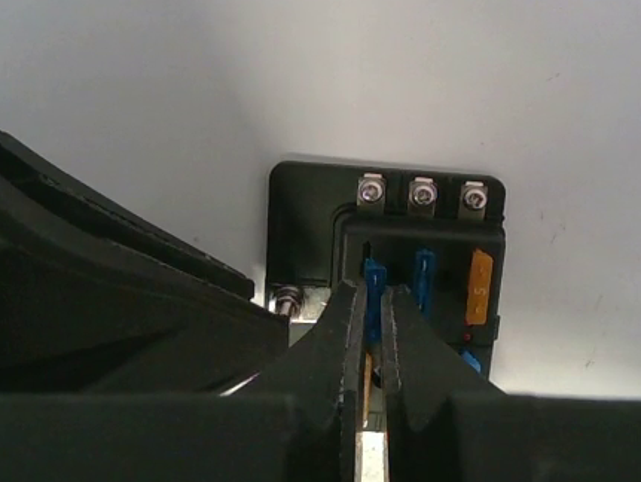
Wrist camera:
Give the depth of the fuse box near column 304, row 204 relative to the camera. ~18 centimetres.
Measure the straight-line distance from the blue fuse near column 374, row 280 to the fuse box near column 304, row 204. ~4 centimetres.
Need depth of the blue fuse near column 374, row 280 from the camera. ~15 centimetres.
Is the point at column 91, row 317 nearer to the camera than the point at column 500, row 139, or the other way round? The point at column 91, row 317.
